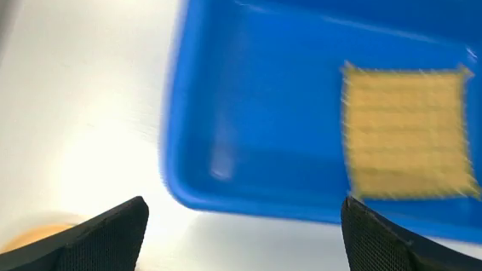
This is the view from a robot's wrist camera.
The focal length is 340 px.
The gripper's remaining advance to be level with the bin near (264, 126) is 0.30 m.
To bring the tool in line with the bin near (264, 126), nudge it right.
